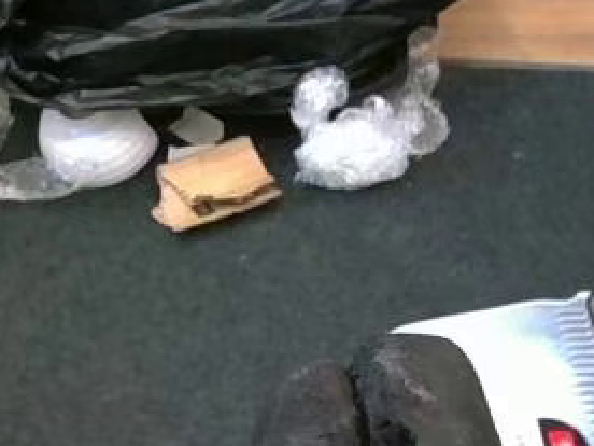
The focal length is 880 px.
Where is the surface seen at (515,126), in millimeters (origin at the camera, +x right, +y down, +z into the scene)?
(192, -85, 769)

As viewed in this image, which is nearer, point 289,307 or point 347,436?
point 347,436

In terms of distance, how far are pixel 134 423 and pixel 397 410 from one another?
530 mm

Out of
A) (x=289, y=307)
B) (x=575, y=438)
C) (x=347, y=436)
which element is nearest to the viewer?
(x=347, y=436)

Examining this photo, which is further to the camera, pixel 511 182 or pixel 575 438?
pixel 511 182

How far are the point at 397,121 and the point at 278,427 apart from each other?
2.129 feet

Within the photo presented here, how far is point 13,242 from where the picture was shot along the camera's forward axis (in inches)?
26.82

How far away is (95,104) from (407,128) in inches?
9.78

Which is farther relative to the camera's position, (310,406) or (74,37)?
(74,37)

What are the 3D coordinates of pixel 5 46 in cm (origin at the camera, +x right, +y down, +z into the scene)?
(-21.6, -13.1, 65.7)

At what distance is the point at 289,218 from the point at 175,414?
19.0cm

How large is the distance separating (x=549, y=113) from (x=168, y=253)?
36.1cm

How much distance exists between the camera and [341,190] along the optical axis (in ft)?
2.353

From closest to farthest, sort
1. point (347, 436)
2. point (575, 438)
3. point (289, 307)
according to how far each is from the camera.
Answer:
point (347, 436) < point (575, 438) < point (289, 307)

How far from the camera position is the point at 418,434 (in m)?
0.072

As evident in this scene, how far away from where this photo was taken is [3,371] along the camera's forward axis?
1.989ft

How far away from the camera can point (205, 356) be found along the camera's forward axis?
61.3 cm

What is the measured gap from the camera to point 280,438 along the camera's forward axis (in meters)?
0.079

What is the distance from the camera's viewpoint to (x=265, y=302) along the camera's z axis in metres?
0.643

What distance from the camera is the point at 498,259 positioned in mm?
669

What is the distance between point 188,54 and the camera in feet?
2.265

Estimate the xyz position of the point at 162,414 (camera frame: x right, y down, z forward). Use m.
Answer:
(-0.089, 0.128, 0.583)

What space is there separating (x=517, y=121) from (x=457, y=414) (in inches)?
28.72
